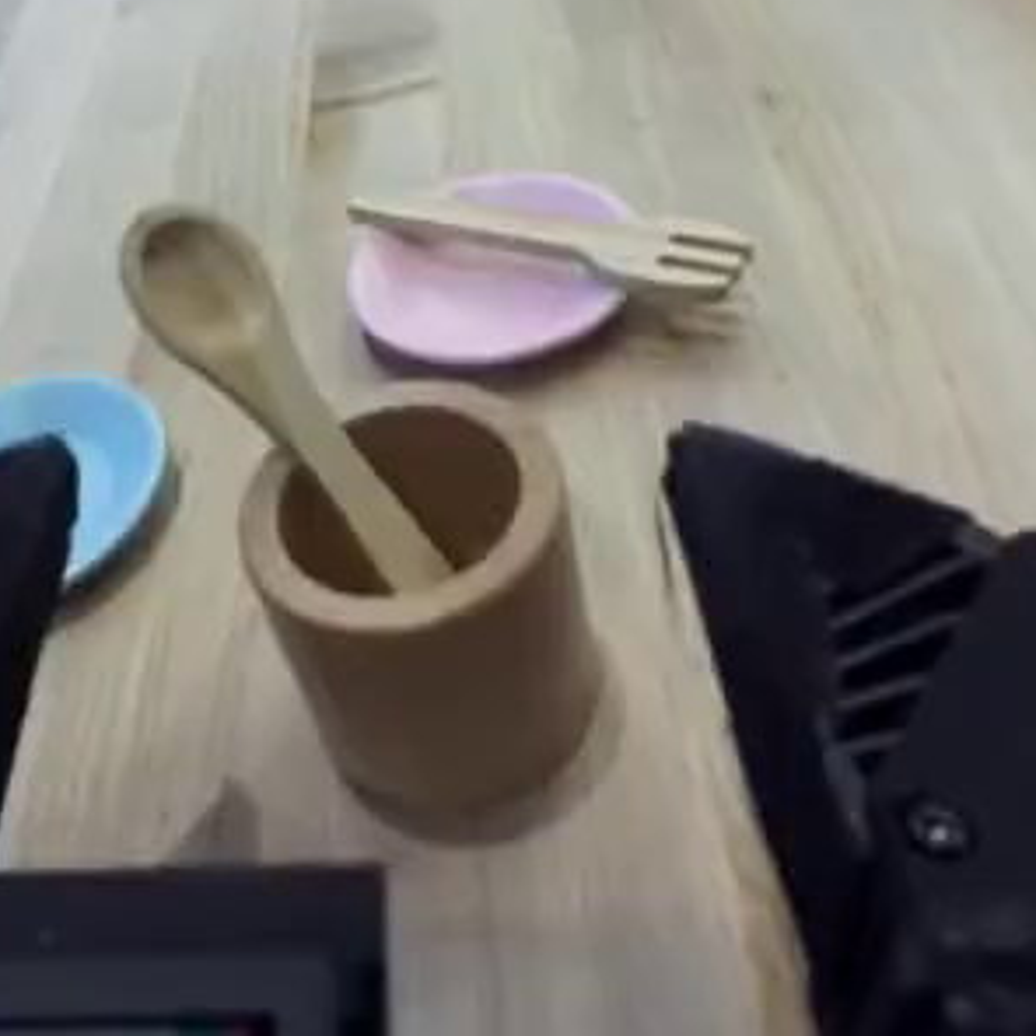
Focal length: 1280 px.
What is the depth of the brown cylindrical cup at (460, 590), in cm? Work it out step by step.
Real span: about 5.3 cm
Opposite edges: (291, 667), (568, 542)
Apparent span = sqrt((568 - 291)^2 + (667 - 542)^2) = 304 px
Distance = focal length * real span / apparent span = 1280 * 5.3 / 304 = 22.3 cm
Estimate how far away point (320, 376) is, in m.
0.34
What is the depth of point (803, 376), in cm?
29.9
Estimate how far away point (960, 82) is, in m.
0.37
